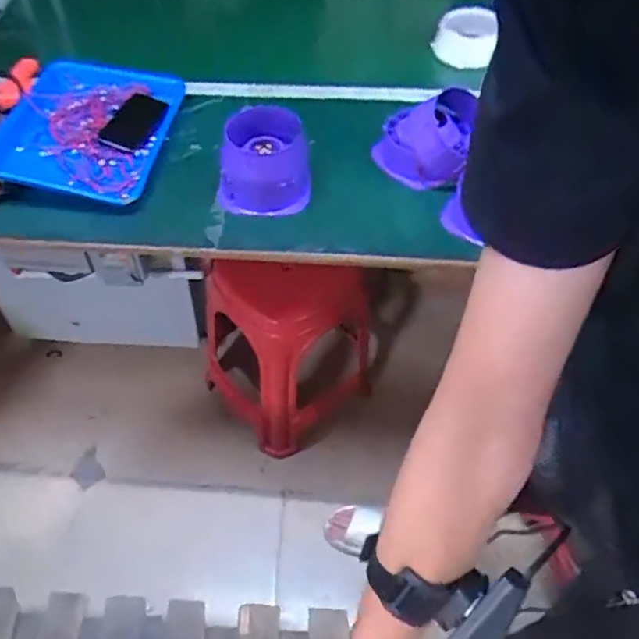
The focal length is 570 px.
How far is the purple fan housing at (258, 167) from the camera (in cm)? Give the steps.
Edges: (262, 104), (262, 217)
True size parallel to the image plane ≈ 16.7 cm
Size in the image = 217 - 104 = 113 px
Distance from the camera = focal length · true size / size in the image = 570 · 16.7 / 113 = 84.2 cm
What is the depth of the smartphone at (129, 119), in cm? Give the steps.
Edges: (155, 97), (114, 149)
True size parallel to the image plane ≈ 11.2 cm
Size in the image = √((155 - 114)² + (149 - 97)²) = 66 px
Distance from the camera = focal length · true size / size in the image = 570 · 11.2 / 66 = 96.7 cm
